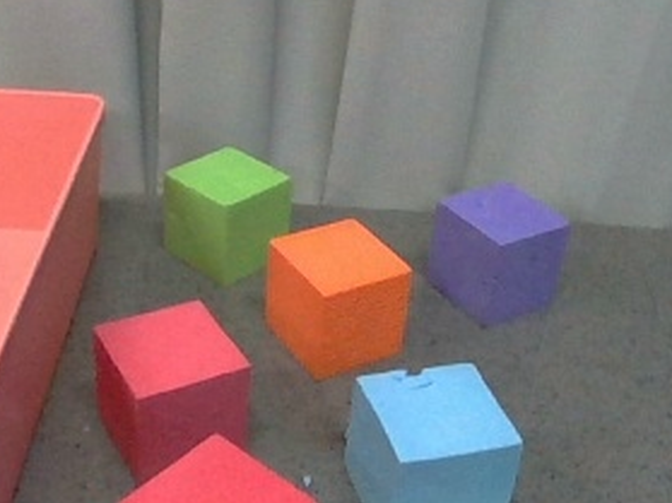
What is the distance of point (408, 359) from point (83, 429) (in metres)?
0.195

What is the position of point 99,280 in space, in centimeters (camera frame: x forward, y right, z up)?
(61.5, -15.3, -1.9)

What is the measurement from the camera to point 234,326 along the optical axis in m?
0.587

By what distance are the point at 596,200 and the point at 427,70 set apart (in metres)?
0.166

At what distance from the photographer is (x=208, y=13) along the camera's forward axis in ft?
2.080

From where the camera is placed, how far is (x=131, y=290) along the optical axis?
2.004 ft

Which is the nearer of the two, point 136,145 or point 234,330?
point 234,330

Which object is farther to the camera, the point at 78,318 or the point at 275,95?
the point at 275,95

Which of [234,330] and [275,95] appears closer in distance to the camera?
[234,330]

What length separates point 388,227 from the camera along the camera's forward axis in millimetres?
706

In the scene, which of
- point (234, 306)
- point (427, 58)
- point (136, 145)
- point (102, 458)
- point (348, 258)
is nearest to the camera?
point (102, 458)

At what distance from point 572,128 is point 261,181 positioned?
0.757ft

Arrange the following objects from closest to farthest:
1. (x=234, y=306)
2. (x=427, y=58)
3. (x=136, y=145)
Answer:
(x=234, y=306) < (x=427, y=58) < (x=136, y=145)

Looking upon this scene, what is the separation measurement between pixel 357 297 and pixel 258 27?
219 millimetres

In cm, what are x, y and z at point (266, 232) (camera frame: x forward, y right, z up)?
(62.8, -4.6, 1.2)

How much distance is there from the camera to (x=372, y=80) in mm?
663

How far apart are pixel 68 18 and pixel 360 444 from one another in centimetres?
36.6

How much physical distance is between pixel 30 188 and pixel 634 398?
40.5 cm

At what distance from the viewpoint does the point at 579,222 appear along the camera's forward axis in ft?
2.418

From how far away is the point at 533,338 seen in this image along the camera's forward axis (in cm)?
60.8

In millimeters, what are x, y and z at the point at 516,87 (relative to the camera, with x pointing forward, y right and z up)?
(687, 125, 114)

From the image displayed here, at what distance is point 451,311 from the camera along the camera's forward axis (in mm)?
623

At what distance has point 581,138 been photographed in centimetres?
69.5
